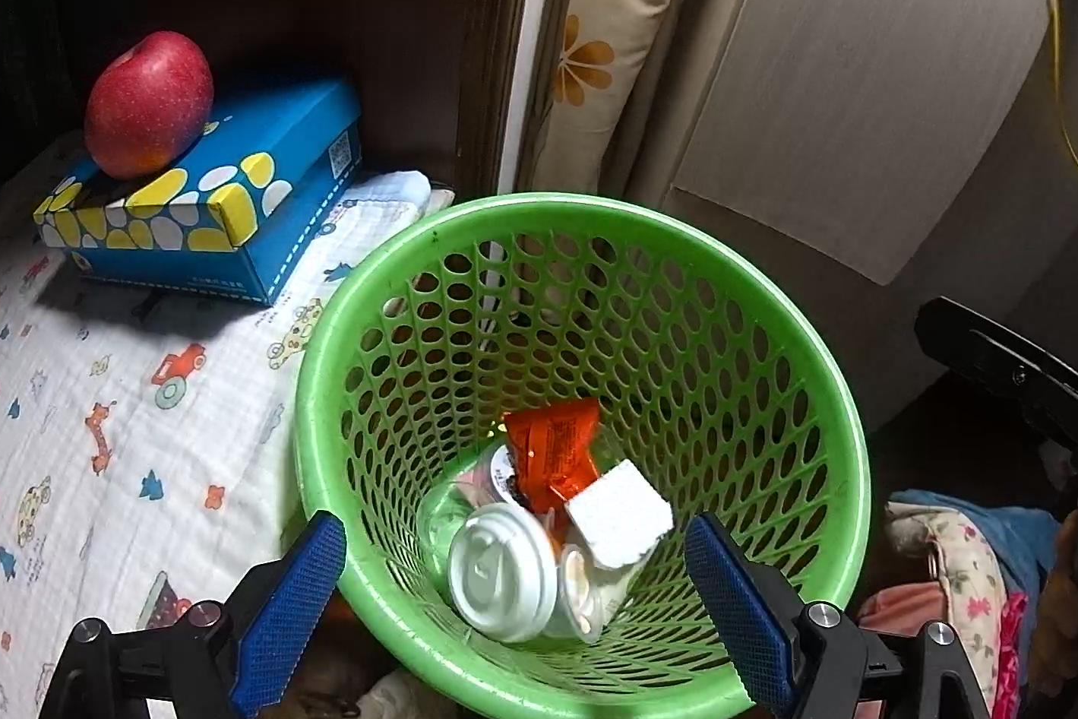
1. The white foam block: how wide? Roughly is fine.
6 cm wide.
